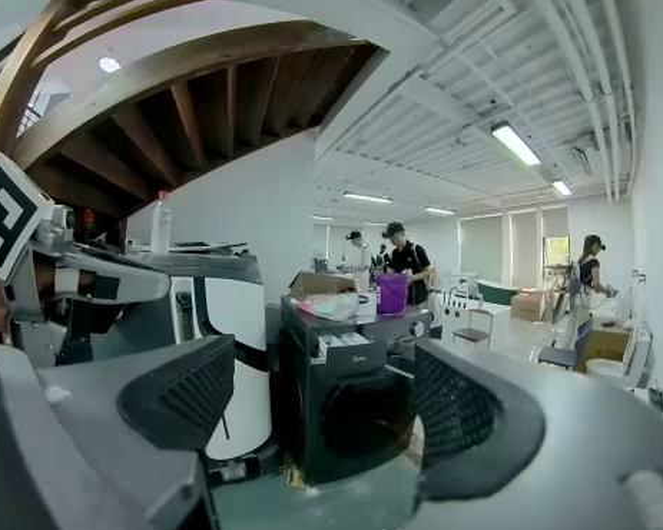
The spot at pixel (x=374, y=321): more than 2m from the lens or not? (yes/no) No.
How far from the camera would you say the spot at pixel (x=414, y=206) is? ~5.07m.
What's the z-distance of the spot at pixel (x=363, y=149) from the camera? ~2.80m.
